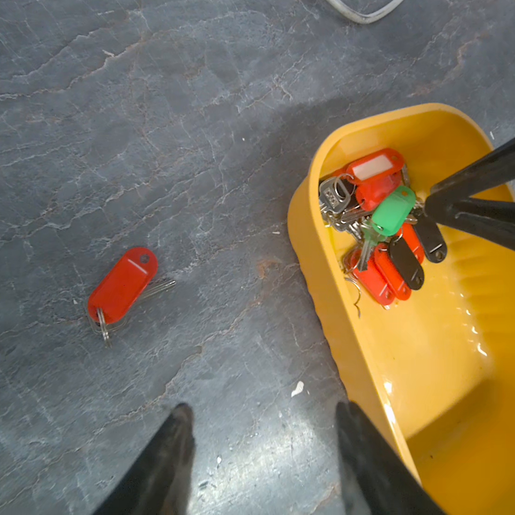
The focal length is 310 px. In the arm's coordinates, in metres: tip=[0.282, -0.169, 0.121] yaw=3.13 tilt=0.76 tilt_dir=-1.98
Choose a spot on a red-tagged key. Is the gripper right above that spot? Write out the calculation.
Red-tagged key: at (399, 286)
Where the gripper would land: (203, 362)
Error right in the image ≈ 0.152 m
Error up in the image ≈ 0.048 m
Image right, in the arm's axes = (cos(yaw), sin(yaw)) = (cos(3.13), sin(3.13)) = (-1.000, 0.012)
Image up, in the arm's axes = (-sin(yaw), cos(yaw)) = (-0.012, -1.000)
Move = error right × image right + error up × image up = 0.152 × (-1.000, 0.012) + 0.048 × (-0.012, -1.000) = (-0.153, -0.046) m
Target = tip + move = (0.282, -0.169) + (-0.153, -0.046) = (0.129, -0.215) m
Length of the move = √((-0.153)² + (-0.046)²) = 0.160 m
Lined up (within 0.02 m)? 0.160 ≥ 0.02, so no
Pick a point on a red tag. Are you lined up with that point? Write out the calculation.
Red tag: at (133, 272)
Where the gripper would land: (203, 362)
Error right in the image ≈ -0.047 m
Error up in the image ≈ 0.051 m
Image right, in the arm's axes = (cos(yaw), sin(yaw)) = (cos(3.13), sin(3.13)) = (-1.000, 0.012)
Image up, in the arm's axes = (-sin(yaw), cos(yaw)) = (-0.012, -1.000)
Move = error right × image right + error up × image up = -0.047 × (-1.000, 0.012) + 0.051 × (-0.012, -1.000) = (0.046, -0.052) m
Target = tip + move = (0.282, -0.169) + (0.046, -0.052) = (0.328, -0.221) m
Length of the move = √(0.046² + (-0.052)²) = 0.069 m
Lined up (within 0.02 m)? 0.069 ≥ 0.02, so no
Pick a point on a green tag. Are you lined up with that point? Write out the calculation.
Green tag: at (389, 216)
Where the gripper would land: (203, 362)
Error right in the image ≈ 0.139 m
Error up in the image ≈ 0.098 m
Image right, in the arm's axes = (cos(yaw), sin(yaw)) = (cos(3.13), sin(3.13)) = (-1.000, 0.012)
Image up, in the arm's axes = (-sin(yaw), cos(yaw)) = (-0.012, -1.000)
Move = error right × image right + error up × image up = 0.139 × (-1.000, 0.012) + 0.098 × (-0.012, -1.000) = (-0.140, -0.096) m
Target = tip + move = (0.282, -0.169) + (-0.140, -0.096) = (0.142, -0.265) m
Length of the move = √((-0.140)² + (-0.096)²) = 0.170 m
Lined up (within 0.02 m)? 0.170 ≥ 0.02, so no
